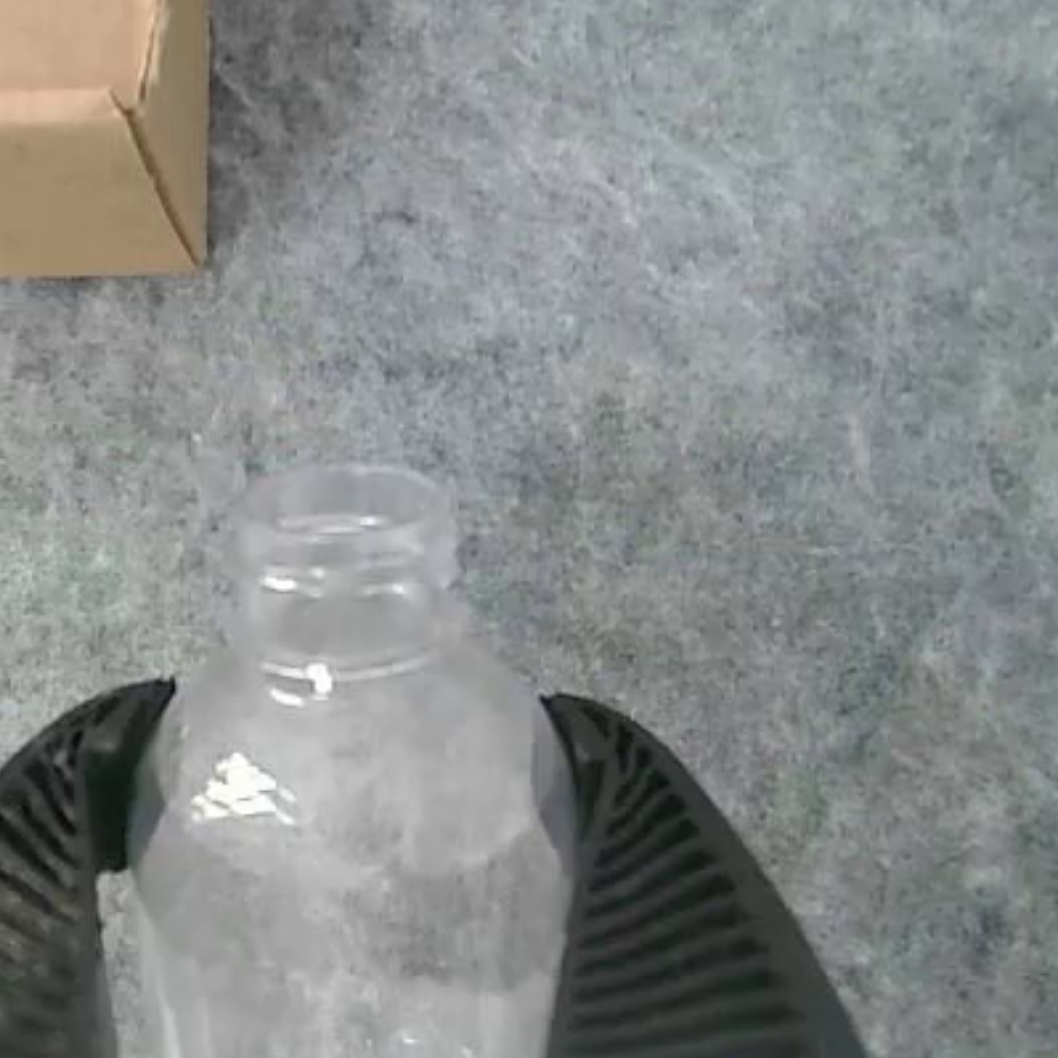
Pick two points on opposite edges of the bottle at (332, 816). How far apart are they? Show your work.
Real size: about 4.5 cm
Endpoints: (133, 816), (571, 816)
Size in pixels = 571 - 133 = 438 px
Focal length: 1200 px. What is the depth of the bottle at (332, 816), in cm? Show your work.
Distance from the camera = focal length * real size / size in pixels = 1200 * 4.5 / 438 = 12.3 cm
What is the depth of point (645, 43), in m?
0.194
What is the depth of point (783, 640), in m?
0.181
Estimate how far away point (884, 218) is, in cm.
18.8
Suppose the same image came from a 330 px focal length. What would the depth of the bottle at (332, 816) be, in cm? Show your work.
Distance from the camera = focal length * real size / size in pixels = 330 * 4.5 / 438 = 3.4 cm
